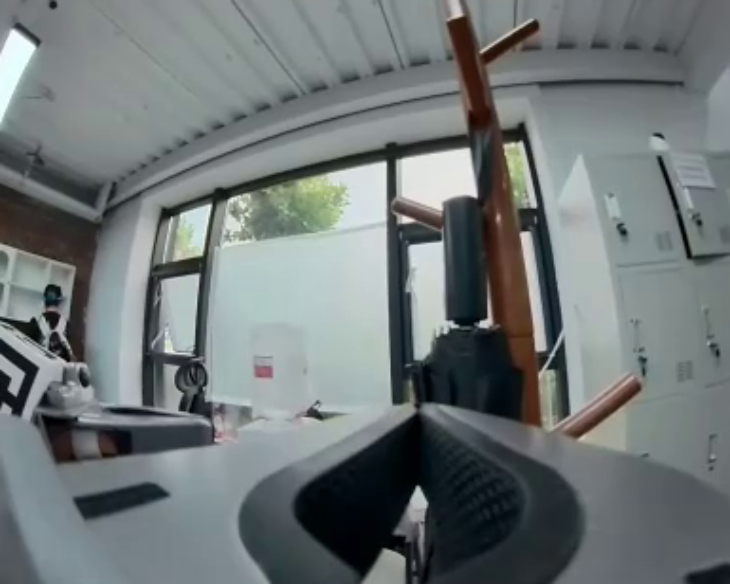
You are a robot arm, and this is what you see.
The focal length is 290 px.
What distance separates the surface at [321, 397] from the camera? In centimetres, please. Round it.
187 cm.

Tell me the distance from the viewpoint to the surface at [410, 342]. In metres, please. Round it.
1.70 m.

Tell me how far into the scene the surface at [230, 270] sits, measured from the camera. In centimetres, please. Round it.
235 cm.

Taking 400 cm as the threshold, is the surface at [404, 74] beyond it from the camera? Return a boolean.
False

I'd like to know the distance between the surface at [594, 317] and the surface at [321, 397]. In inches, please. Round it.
64 in.

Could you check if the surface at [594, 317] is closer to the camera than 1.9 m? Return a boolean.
True

